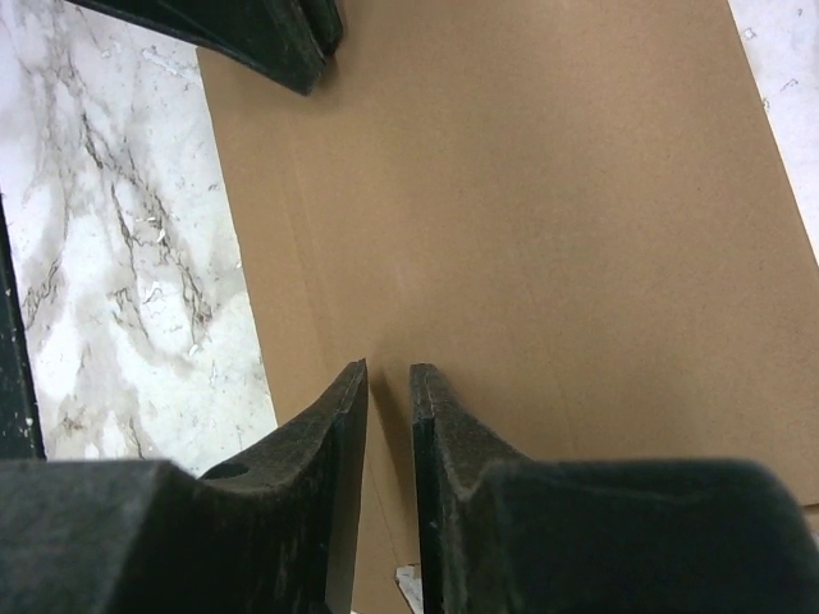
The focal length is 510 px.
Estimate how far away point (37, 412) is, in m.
0.255
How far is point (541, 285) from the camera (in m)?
0.150
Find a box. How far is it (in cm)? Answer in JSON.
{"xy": [530, 197], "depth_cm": 15.2}
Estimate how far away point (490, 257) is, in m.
0.155
